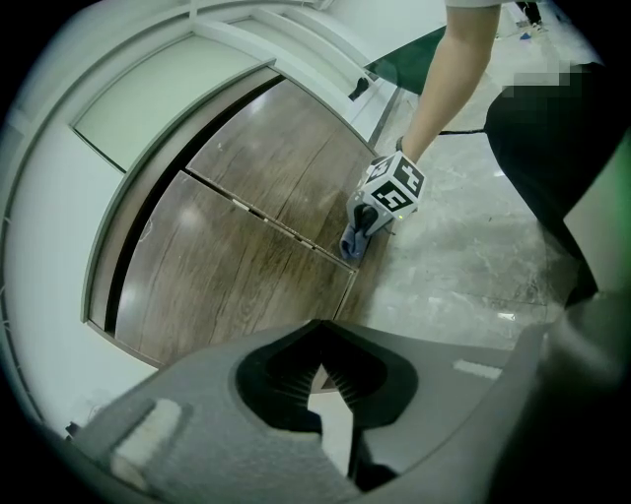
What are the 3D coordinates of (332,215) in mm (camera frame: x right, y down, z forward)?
(40, -84, 360)

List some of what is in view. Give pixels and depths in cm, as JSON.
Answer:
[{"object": "cloth", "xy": [354, 239], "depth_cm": 36.6}]

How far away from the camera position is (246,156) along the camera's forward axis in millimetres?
253

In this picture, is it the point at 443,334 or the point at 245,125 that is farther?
the point at 443,334

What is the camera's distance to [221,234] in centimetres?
24.5

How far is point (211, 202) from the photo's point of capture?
0.232 metres

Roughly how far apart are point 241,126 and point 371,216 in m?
0.353

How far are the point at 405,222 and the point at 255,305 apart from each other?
0.655 meters

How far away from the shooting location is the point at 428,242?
47.5cm

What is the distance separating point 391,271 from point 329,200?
1.289 ft

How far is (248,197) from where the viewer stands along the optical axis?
0.864 feet

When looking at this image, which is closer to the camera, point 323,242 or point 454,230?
point 323,242

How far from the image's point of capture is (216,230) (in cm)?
24.0

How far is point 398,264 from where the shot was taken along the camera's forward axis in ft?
1.770

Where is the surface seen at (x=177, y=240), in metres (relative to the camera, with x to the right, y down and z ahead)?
(-0.242, -0.014, 0.205)

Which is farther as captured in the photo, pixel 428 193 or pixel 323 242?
pixel 428 193

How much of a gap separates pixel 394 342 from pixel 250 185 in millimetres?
312

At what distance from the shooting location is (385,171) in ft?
0.625
